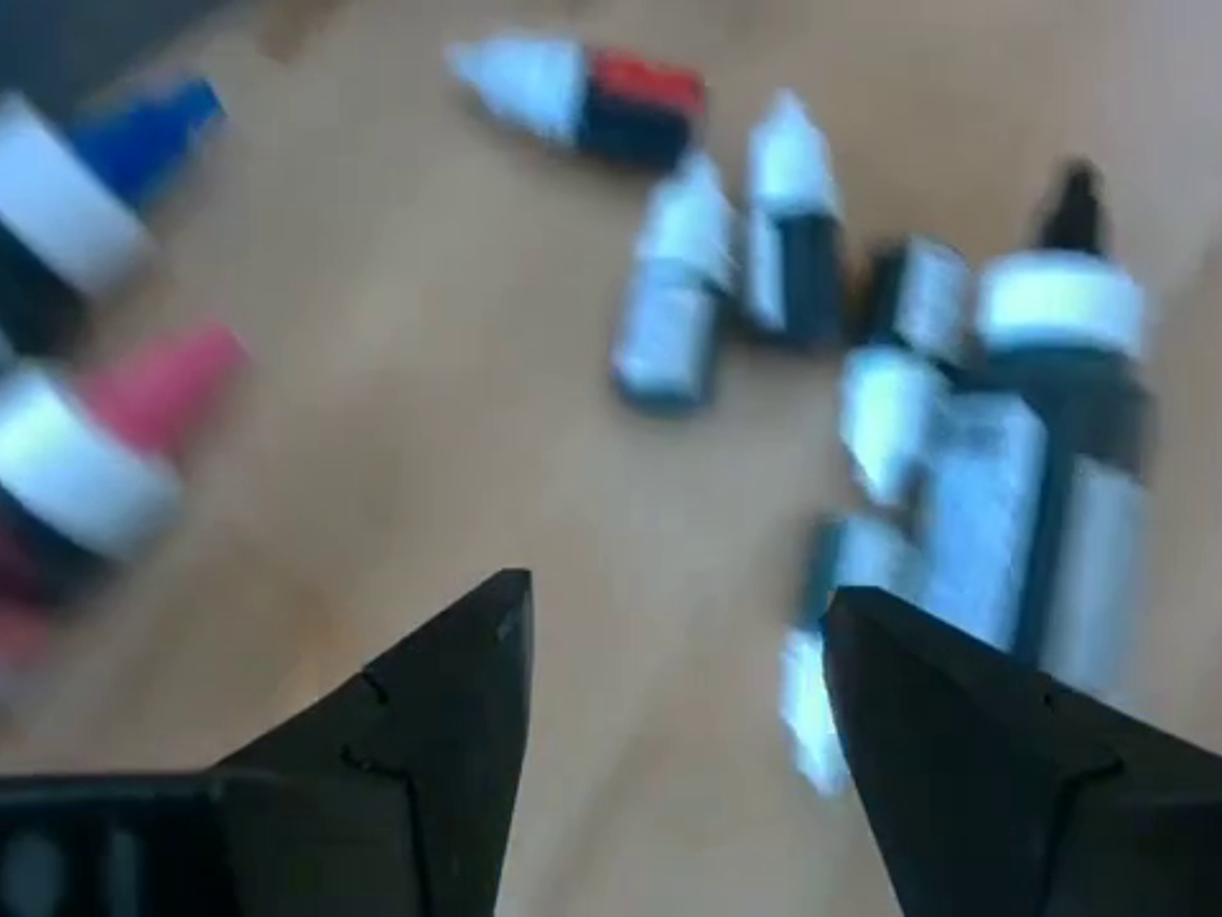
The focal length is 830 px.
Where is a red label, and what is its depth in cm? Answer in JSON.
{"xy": [640, 80], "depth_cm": 15.5}
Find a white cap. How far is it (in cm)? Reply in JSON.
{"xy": [1065, 296], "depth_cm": 14.2}
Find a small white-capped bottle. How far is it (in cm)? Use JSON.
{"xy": [663, 360], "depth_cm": 14.8}
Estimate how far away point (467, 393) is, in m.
0.16
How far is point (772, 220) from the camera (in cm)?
15.2
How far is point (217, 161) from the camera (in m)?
0.16
